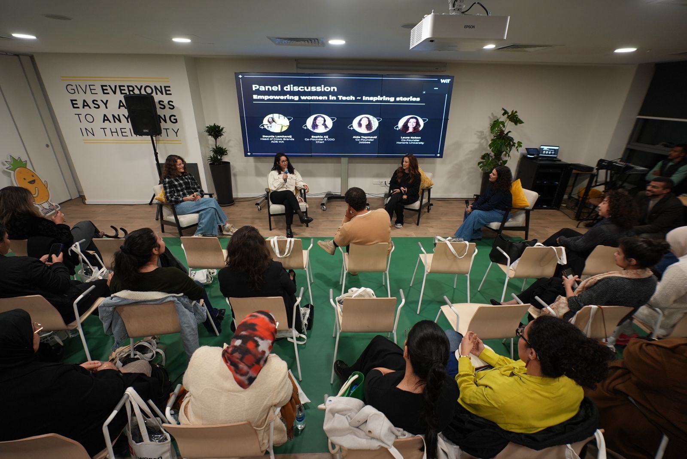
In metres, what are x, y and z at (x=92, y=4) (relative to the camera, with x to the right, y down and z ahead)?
(-2.05, -1.83, 2.44)

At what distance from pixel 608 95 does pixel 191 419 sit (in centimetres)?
858

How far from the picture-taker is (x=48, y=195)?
5.80m

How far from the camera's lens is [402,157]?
6375 millimetres

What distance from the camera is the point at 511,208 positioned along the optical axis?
4453 mm

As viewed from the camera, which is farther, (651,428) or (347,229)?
(347,229)

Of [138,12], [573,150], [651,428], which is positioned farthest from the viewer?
[573,150]

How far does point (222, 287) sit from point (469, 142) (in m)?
6.06

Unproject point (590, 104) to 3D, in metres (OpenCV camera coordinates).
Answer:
(5.26, -2.66, 6.36)

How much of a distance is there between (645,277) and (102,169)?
814cm

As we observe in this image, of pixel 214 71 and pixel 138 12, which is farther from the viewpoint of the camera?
pixel 214 71

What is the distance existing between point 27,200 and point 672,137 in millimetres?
9231

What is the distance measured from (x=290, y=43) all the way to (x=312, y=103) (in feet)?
5.77

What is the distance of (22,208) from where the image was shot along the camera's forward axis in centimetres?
273

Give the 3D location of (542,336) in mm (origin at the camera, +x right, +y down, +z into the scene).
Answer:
(897, 482, 1347)

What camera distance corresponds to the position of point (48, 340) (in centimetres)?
260

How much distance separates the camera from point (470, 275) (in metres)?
3.98

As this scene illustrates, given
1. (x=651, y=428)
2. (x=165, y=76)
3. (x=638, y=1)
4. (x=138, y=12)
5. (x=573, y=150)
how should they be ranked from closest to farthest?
(x=651, y=428), (x=638, y=1), (x=138, y=12), (x=165, y=76), (x=573, y=150)

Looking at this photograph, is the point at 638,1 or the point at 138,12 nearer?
the point at 638,1

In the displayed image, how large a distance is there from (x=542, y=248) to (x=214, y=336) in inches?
130

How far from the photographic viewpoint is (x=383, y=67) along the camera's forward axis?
5.64m

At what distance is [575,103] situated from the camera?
6.34 meters

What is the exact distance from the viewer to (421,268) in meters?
4.11
